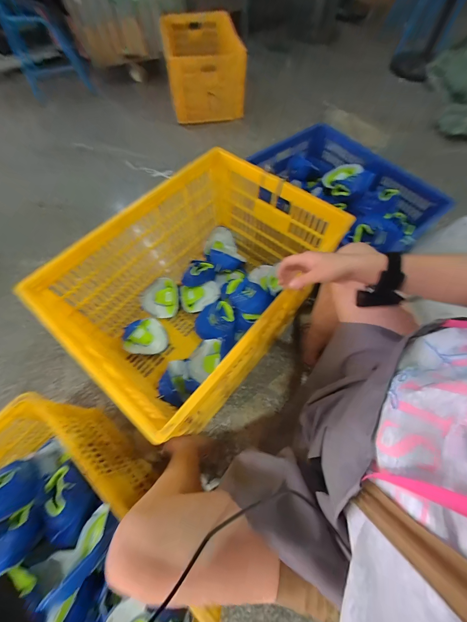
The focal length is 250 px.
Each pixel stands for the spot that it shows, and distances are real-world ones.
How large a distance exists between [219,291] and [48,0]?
8.133ft

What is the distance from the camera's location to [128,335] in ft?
2.872

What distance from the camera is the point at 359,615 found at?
146 mm

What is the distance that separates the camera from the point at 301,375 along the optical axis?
0.870 metres

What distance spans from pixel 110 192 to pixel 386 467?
4.974 feet

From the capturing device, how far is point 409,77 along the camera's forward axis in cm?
181.0

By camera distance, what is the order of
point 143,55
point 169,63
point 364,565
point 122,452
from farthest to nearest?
point 143,55, point 169,63, point 122,452, point 364,565

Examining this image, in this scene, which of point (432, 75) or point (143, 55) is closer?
point (432, 75)

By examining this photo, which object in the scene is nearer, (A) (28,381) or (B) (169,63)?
(A) (28,381)

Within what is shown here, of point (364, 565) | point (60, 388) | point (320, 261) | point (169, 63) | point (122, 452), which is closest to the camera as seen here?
point (364, 565)

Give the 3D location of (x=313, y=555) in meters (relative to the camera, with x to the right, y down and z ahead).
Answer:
(0.106, 0.322, 0.328)

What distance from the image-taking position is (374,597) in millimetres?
148

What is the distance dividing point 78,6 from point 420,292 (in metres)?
2.742

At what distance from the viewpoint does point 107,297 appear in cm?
76.2

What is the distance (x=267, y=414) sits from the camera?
2.619 ft

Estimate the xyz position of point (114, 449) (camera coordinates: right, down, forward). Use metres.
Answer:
(-0.322, 0.375, 0.673)

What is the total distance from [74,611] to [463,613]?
0.622 m

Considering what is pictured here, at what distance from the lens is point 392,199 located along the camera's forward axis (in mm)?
775

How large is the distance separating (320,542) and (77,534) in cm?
48.3

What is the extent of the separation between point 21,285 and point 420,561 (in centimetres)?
71.5

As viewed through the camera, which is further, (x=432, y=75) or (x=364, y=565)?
(x=432, y=75)

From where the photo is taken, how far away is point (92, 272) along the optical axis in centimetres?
67.0

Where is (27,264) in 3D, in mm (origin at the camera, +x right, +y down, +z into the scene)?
(-894, -202, 1078)
